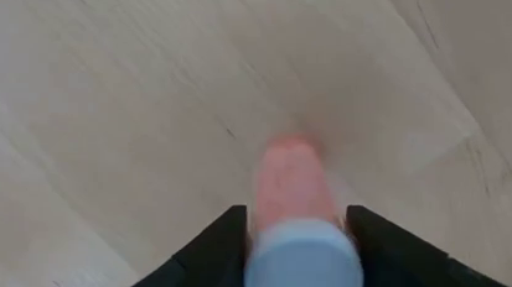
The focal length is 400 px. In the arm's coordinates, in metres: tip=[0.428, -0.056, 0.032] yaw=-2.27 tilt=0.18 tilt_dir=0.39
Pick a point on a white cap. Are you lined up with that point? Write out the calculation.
White cap: pixel (304, 270)
Going straight down, the gripper lands at: (303, 223)
Offset right in the image ≈ 0.002 m
Offset up in the image ≈ 0.003 m
Image right, in the arm's axes = (cos(yaw), sin(yaw)) = (cos(-2.27), sin(-2.27)) = (-0.644, -0.765)
Image up, in the arm's axes = (-sin(yaw), cos(yaw)) = (0.765, -0.644)
Move = offset right × image right + offset up × image up = 0.002 × (-0.644, -0.765) + 0.003 × (0.765, -0.644) = (0.001, -0.003) m
New position = tip + move = (0.428, -0.056) + (0.001, -0.003) = (0.429, -0.059) m
Length of the move = √(0.001² + (-0.003)²) = 0.003 m
Lined up (within 0.02 m)? 0.003 < 0.02, so yes
